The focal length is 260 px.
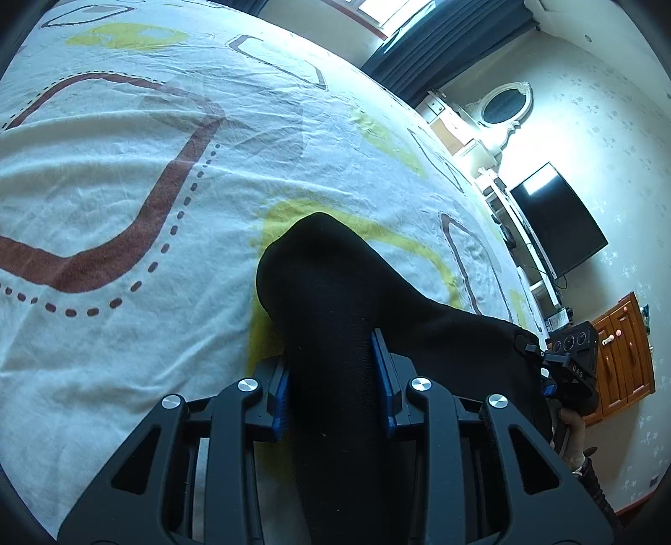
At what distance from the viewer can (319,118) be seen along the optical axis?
0.30m

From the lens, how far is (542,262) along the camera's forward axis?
4.256 feet

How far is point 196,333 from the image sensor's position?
98 mm

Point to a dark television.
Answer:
[558, 218]

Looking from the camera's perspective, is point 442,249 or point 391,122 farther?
point 391,122

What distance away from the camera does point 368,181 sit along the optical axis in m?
0.28

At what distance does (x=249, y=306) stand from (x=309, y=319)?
0.04 metres

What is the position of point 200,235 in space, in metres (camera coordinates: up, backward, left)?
(0.019, -0.122, 0.069)

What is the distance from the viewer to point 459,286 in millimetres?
300

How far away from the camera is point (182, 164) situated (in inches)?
5.25

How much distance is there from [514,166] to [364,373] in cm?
251.0

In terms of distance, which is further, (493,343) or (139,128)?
(493,343)

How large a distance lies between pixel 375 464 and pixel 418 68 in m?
3.03

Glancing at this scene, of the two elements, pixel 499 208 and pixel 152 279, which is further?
pixel 499 208

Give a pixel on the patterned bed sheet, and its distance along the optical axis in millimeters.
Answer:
(126, 176), 105 millimeters

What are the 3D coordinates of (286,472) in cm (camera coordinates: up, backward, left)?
(-8.8, -8.8, 2.1)

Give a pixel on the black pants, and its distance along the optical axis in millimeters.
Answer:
[331,302], 102 millimeters

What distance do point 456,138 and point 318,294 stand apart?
2.39m

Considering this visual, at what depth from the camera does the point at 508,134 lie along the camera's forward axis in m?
1.80

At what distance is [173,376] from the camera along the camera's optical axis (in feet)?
0.27

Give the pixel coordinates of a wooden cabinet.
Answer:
(625, 356)
